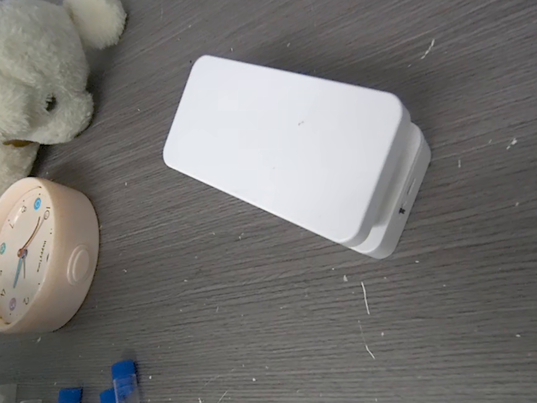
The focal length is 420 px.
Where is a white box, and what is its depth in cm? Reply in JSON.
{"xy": [314, 147], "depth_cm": 19.7}
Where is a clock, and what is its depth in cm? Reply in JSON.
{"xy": [37, 248], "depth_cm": 34.2}
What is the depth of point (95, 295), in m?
0.343
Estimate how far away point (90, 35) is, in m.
0.385
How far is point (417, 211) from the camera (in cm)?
22.3
